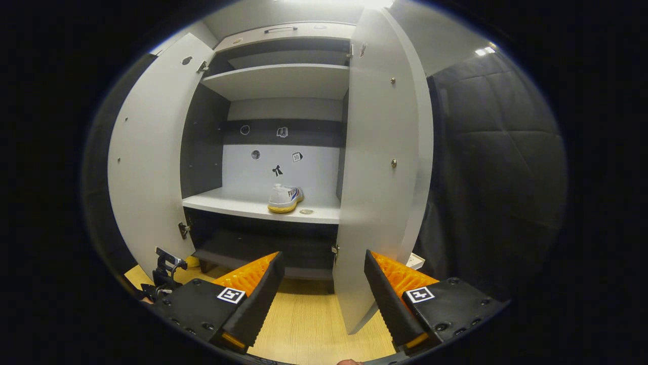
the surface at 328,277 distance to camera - 37 cm
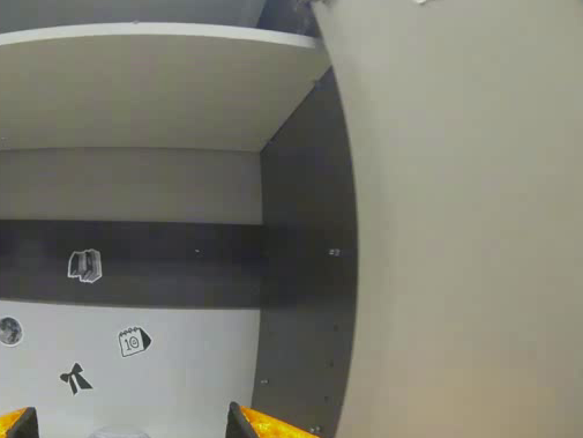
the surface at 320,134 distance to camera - 32 cm
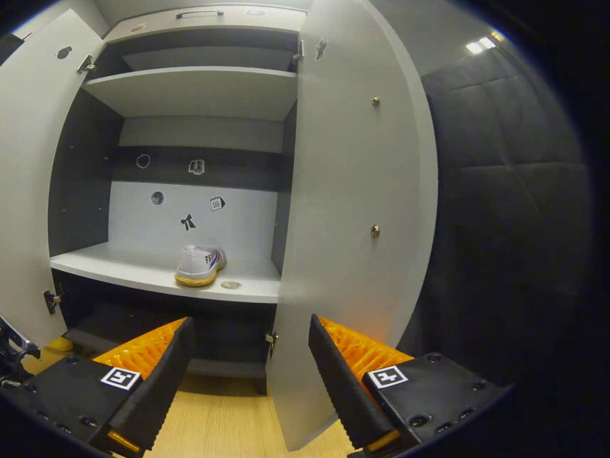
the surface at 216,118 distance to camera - 53 cm
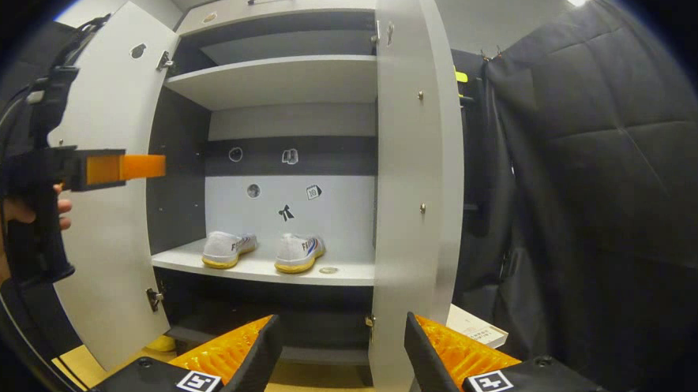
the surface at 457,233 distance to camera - 14 cm
